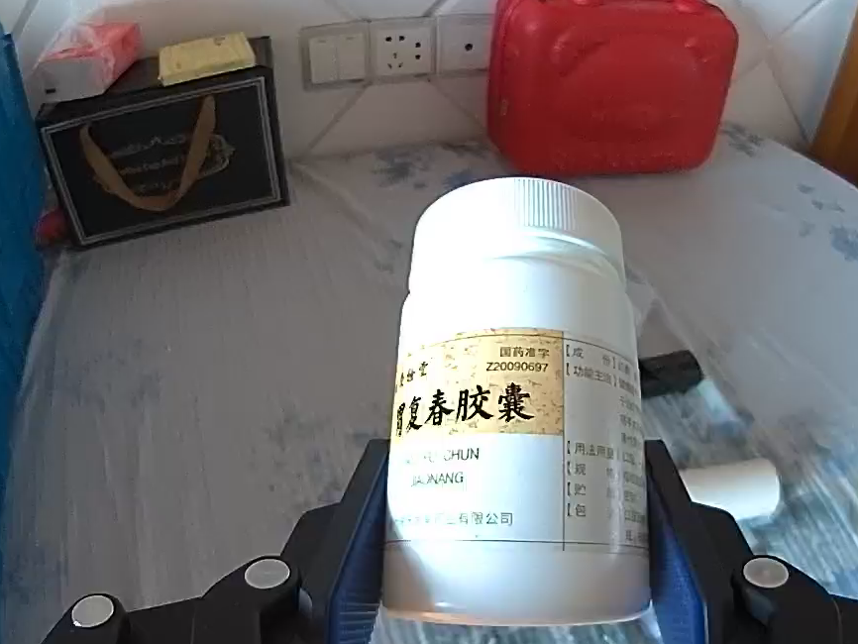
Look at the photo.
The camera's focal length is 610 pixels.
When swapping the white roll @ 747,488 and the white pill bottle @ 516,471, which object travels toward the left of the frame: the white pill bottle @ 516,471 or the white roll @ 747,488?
the white roll

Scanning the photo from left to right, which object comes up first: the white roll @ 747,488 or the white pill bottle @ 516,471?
the white pill bottle

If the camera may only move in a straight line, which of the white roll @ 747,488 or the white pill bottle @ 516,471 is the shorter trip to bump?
the white pill bottle

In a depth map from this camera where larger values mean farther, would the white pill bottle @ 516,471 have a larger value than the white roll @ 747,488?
no

